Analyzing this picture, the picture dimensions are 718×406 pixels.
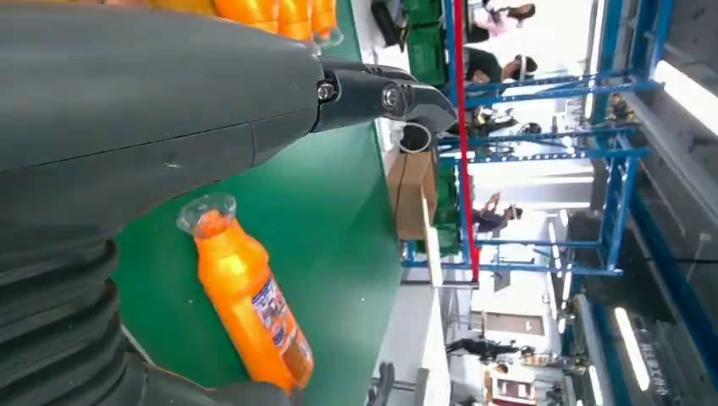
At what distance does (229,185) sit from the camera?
0.488m

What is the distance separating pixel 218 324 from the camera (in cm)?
46.5

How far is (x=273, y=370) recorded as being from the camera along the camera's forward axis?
463mm

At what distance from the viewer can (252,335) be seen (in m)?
0.439

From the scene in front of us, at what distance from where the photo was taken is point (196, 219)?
0.392m

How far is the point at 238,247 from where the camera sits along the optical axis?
41.9 centimetres
